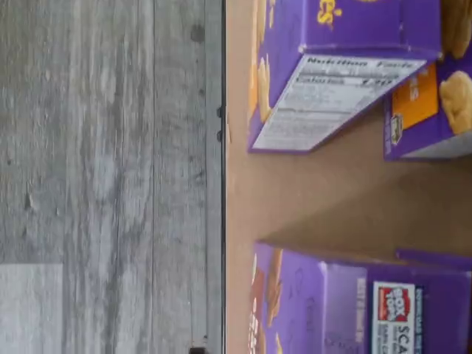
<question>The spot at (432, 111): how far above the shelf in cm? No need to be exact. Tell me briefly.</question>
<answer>Its height is 7 cm.</answer>
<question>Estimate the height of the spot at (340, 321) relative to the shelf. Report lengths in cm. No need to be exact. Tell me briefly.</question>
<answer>Its height is 20 cm.</answer>
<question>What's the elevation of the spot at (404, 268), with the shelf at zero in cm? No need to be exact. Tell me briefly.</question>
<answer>It's 20 cm up.</answer>
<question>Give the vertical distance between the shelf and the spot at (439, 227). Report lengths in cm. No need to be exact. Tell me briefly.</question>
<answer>It's 0 cm up.</answer>
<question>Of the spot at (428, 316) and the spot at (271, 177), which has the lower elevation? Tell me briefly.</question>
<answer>It's the spot at (271, 177).</answer>
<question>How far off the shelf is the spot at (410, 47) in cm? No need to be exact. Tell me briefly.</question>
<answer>It's 20 cm up.</answer>
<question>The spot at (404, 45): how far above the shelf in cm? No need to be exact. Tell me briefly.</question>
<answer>It's 20 cm up.</answer>
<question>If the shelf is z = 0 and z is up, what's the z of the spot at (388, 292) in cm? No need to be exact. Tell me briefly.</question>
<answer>It's 20 cm up.</answer>
